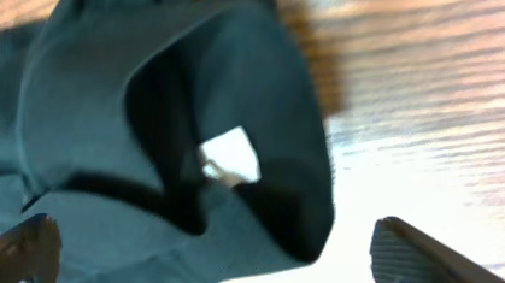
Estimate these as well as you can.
[request] In order to align with the black garment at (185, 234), should the arm translate left or right?
[reply] Left
